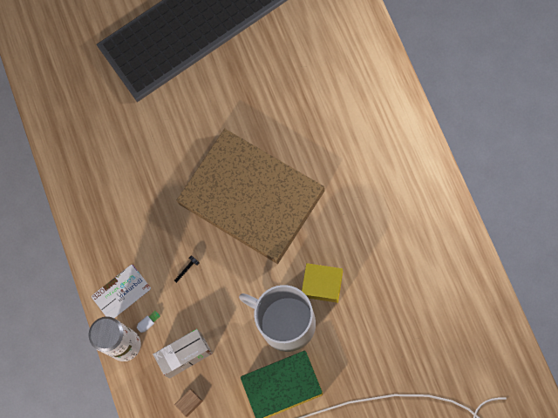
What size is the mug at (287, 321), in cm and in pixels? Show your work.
Real size ~ 10.5 cm
Edge pixels: (268, 290), (303, 346)
Size in the image = sqrt((303 - 268)**2 + (346 - 290)**2) = 66 px
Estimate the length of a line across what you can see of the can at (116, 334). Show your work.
Real size ~ 5.0 cm
Edge pixels: (107, 353), (122, 323)
Size in the image = sqrt((122 - 107)**2 + (353 - 323)**2) = 34 px
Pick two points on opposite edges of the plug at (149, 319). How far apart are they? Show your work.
Real size ~ 3.9 cm
Edge pixels: (139, 330), (156, 313)
Size in the image = sqrt((156 - 139)**2 + (330 - 313)**2) = 24 px
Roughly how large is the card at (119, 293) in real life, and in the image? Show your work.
Real size ~ 8.6 cm
Edge pixels: (100, 309), (142, 276)
Size in the image = sqrt((142 - 100)**2 + (309 - 276)**2) = 53 px
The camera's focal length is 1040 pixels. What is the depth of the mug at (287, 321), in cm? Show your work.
Distance from the camera = focal length * real size / size in the image = 1040 * 10.5 / 66 = 165.5 cm
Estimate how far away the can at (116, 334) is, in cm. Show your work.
Distance from the camera = focal length * real size / size in the image = 1040 * 5.0 / 34 = 152.9 cm
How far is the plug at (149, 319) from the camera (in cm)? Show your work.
Distance from the camera = focal length * real size / size in the image = 1040 * 3.9 / 24 = 169.0 cm
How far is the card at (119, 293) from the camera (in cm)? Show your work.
Distance from the camera = focal length * real size / size in the image = 1040 * 8.6 / 53 = 168.8 cm
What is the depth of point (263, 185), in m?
1.699
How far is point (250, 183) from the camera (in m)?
1.702
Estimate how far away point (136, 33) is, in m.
1.801
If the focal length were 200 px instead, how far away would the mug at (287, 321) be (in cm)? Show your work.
Distance from the camera = focal length * real size / size in the image = 200 * 10.5 / 66 = 31.8 cm
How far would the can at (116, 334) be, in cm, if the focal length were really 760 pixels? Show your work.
Distance from the camera = focal length * real size / size in the image = 760 * 5.0 / 34 = 111.8 cm
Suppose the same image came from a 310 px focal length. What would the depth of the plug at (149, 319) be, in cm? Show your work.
Distance from the camera = focal length * real size / size in the image = 310 * 3.9 / 24 = 50.4 cm
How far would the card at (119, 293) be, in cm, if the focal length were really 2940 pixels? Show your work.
Distance from the camera = focal length * real size / size in the image = 2940 * 8.6 / 53 = 477.1 cm
